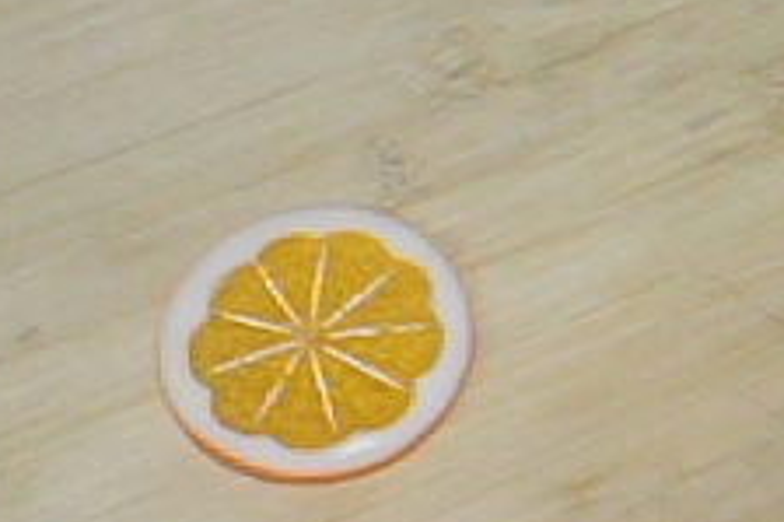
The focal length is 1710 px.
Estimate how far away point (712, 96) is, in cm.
35.3
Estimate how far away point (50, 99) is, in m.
0.346
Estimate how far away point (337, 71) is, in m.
0.353
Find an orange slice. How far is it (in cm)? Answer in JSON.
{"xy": [316, 327], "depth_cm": 31.7}
